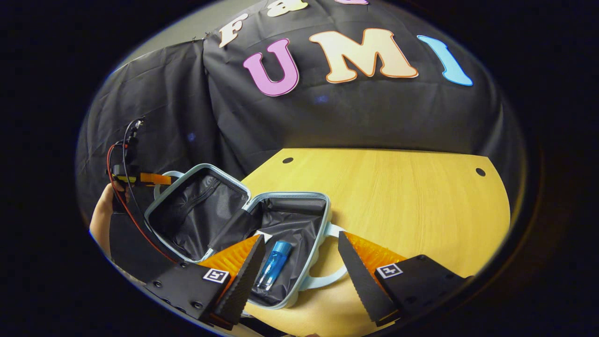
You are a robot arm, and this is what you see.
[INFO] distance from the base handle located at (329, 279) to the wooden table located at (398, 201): 11 inches
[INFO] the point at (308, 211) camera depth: 14 inches
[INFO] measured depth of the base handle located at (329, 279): 8 inches
